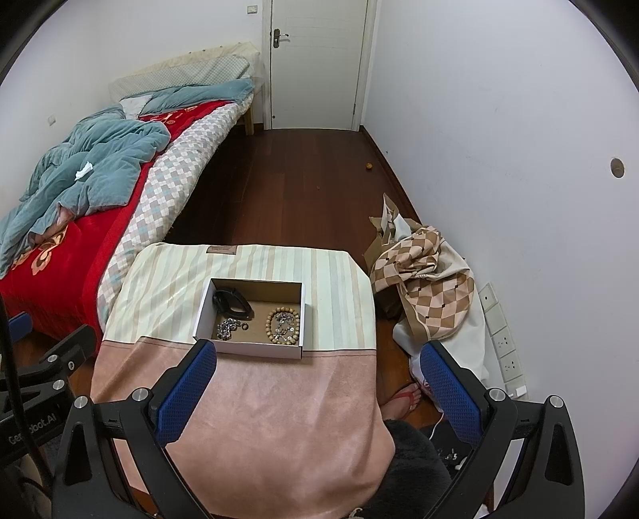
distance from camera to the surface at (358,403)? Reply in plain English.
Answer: The depth at the surface at (358,403) is 378 mm.
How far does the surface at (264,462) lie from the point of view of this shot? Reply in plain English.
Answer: The surface at (264,462) has a depth from the camera of 303 mm.
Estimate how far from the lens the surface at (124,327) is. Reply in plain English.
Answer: Looking through the camera, the surface at (124,327) is about 406 mm away.
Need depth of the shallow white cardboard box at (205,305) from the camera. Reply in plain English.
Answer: The camera sees the shallow white cardboard box at (205,305) at a depth of 405 mm.
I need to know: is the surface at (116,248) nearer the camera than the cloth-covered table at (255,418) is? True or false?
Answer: False
